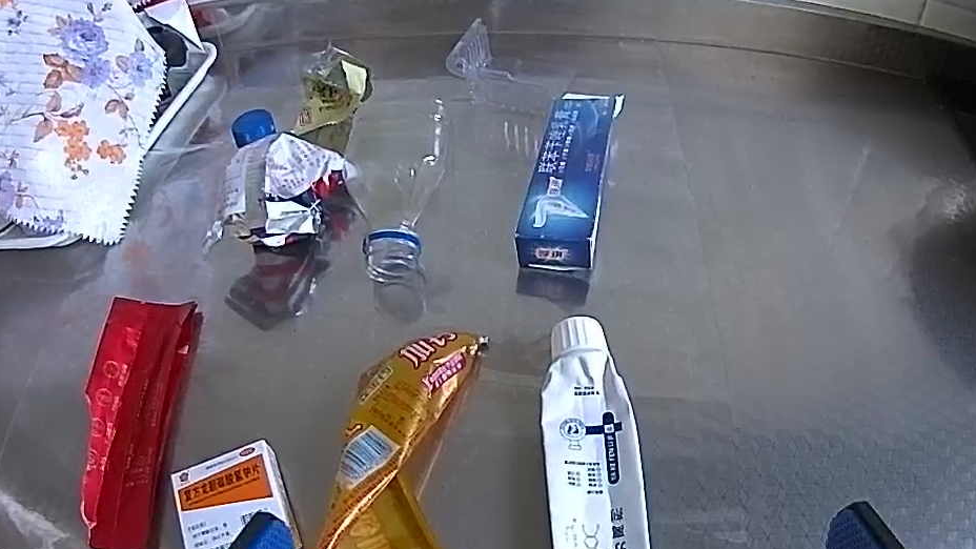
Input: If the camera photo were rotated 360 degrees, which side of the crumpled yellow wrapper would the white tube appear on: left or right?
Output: right
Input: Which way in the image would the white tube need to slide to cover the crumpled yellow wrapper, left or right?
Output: left
